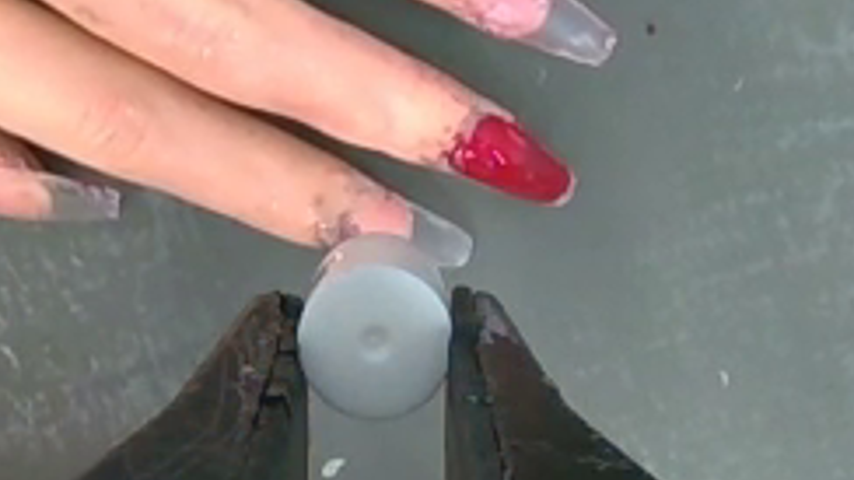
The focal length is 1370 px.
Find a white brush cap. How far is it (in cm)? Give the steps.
Pixel: (376, 320)
Opposite edges: (302, 327), (449, 327)
Apparent span = 449 - 302 = 147 px
True span ≈ 1.3 cm
Distance from the camera = focal length × true span / apparent span = 1370 × 1.3 / 147 = 12.1 cm
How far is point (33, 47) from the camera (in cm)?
18.5
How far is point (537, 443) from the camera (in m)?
0.098
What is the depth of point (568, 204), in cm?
21.2
